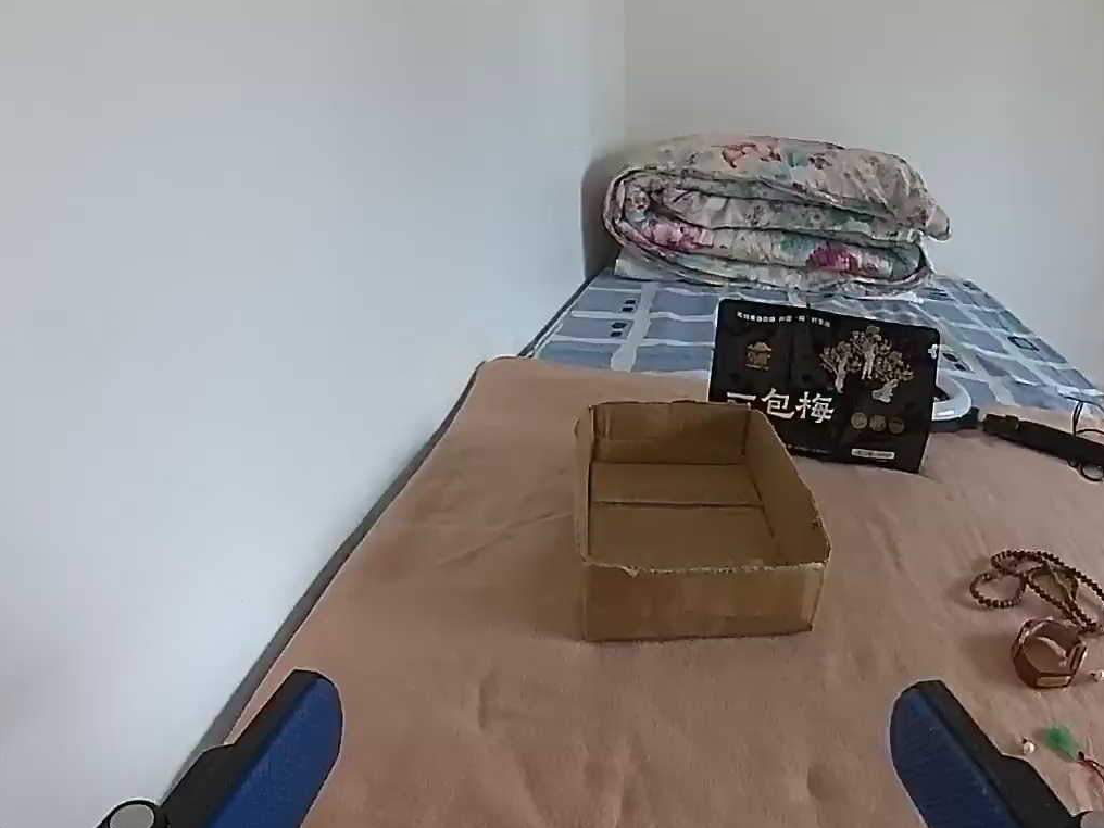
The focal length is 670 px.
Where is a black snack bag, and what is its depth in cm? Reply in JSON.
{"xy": [844, 386], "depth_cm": 65.0}
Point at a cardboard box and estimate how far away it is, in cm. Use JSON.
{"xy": [700, 528], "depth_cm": 55.8}
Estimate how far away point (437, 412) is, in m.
0.724
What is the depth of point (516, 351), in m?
0.992
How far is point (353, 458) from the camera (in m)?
0.556
